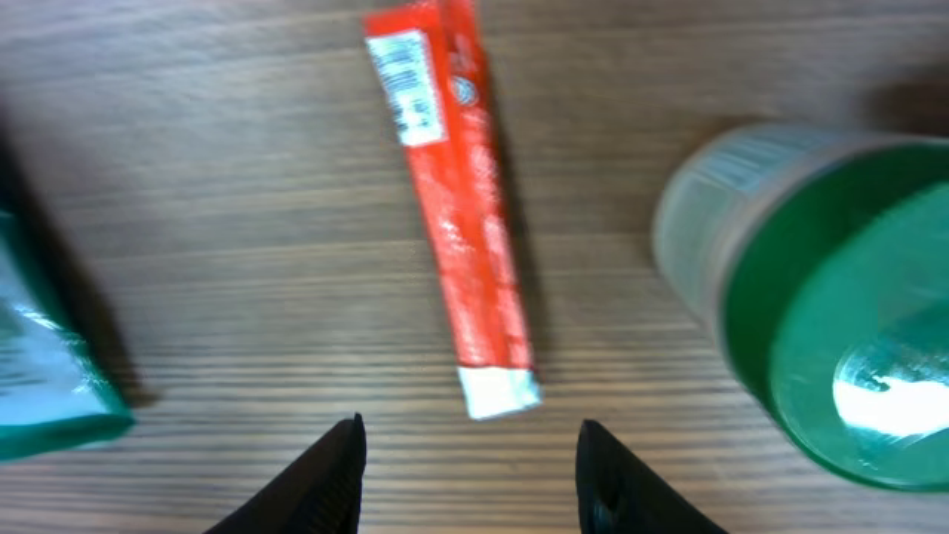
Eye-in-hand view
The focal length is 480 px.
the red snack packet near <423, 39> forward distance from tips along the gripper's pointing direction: 3.4in
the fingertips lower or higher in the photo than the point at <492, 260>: lower
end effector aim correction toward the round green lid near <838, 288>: right 2.5in, up 1.3in
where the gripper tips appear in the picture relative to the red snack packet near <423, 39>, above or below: below
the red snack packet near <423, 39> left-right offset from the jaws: left 0.6in
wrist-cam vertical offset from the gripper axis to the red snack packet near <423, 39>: up 2.9in
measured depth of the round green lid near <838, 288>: 3.2in
